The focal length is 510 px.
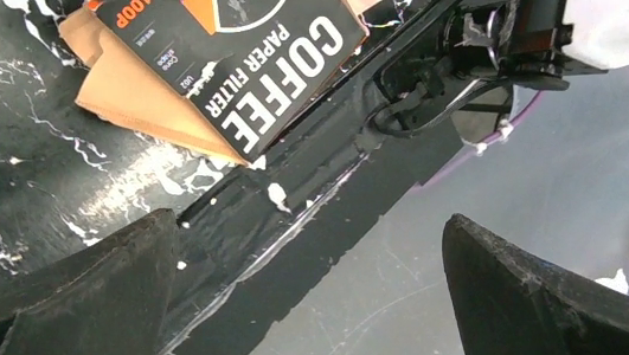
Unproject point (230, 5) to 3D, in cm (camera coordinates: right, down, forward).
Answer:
(-5.3, -10.8, 31.7)

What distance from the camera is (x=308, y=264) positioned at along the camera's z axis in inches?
16.98

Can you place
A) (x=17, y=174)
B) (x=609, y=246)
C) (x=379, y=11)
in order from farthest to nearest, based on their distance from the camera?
(x=609, y=246)
(x=379, y=11)
(x=17, y=174)

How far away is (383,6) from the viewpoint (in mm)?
436

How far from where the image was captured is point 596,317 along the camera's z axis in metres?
0.074

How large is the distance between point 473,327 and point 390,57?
1.162 ft

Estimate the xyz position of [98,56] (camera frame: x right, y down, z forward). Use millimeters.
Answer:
(-130, -73, 305)

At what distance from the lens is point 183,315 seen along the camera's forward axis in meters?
0.391

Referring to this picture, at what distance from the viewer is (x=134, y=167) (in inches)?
13.98

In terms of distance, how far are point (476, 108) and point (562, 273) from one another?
16.80 inches

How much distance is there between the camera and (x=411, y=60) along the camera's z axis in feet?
1.476

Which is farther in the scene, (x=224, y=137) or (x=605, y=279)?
(x=605, y=279)

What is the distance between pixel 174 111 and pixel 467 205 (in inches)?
12.55

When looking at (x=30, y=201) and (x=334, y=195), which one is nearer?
(x=30, y=201)

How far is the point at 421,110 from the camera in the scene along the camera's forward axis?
462mm

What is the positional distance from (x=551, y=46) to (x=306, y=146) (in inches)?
7.69

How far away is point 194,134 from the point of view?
32.3 centimetres

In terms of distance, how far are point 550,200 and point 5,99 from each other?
1.744ft

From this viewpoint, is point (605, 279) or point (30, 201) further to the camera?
point (605, 279)

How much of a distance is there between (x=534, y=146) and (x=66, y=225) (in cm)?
46.0

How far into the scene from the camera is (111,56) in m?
0.297

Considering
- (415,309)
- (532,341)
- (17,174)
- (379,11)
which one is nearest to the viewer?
(532,341)

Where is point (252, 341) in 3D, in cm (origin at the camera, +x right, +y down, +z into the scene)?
(-4.9, 13.2, 41.6)
